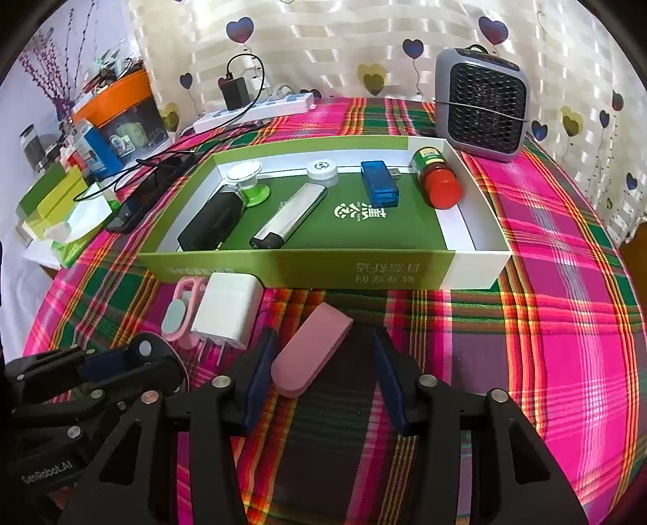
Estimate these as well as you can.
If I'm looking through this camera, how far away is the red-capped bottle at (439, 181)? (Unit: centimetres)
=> 16.2 cm
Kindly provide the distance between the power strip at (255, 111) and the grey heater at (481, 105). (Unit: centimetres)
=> 38.3 cm
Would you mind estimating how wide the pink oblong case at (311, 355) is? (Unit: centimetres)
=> 2.0 cm
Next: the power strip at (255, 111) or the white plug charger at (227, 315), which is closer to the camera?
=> the white plug charger
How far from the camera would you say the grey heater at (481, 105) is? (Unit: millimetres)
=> 182 mm
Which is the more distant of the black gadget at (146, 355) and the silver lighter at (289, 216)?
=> the silver lighter
